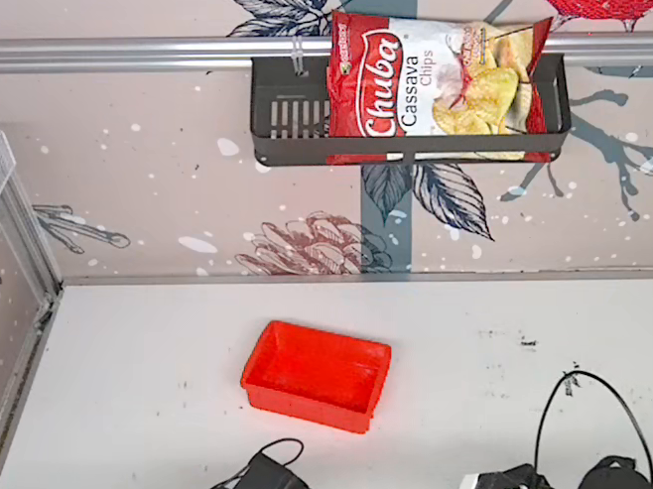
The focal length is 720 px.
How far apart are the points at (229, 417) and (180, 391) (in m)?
0.093
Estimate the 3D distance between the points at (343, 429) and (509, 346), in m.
0.304
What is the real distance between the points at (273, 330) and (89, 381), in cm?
29.2
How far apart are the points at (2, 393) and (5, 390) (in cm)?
0.7
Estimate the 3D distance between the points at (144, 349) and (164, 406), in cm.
11.4
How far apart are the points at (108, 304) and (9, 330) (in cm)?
16.3
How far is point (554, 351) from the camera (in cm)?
113.6
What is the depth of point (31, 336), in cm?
121.5
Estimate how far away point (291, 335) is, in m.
1.105
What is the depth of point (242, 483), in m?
0.692
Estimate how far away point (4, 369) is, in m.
1.155
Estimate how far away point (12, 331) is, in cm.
118.5
